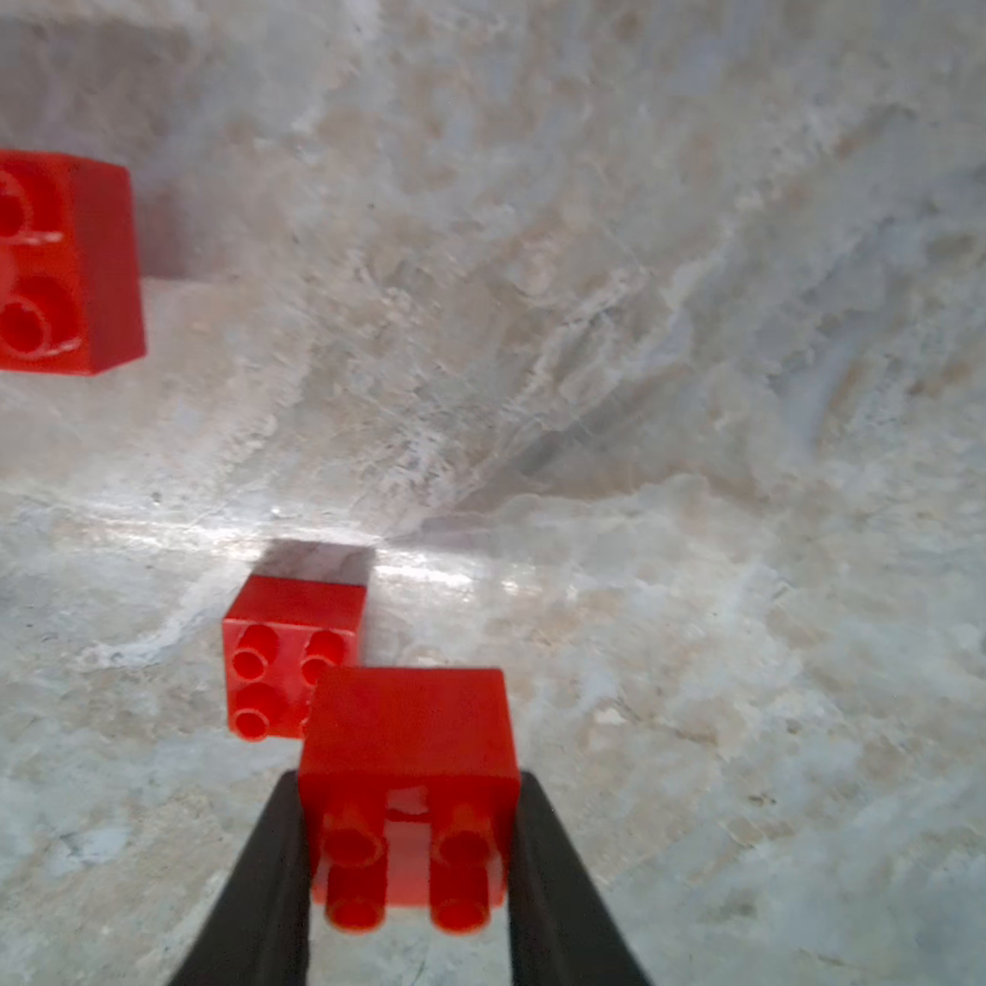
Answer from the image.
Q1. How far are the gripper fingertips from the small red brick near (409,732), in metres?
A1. 0.017 metres

